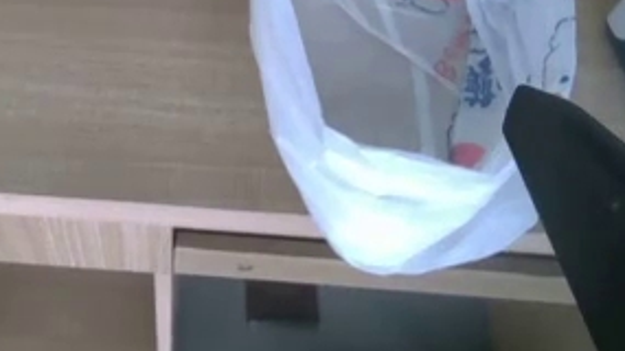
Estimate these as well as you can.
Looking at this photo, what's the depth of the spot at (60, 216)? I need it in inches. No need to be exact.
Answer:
It's 17 in away.
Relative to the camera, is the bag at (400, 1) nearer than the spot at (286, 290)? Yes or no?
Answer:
Yes
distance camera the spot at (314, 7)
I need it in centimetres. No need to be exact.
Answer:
About 53 cm.
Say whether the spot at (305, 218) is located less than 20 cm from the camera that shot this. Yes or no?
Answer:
No
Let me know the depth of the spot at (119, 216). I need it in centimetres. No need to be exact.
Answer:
Roughly 43 cm from the viewpoint.
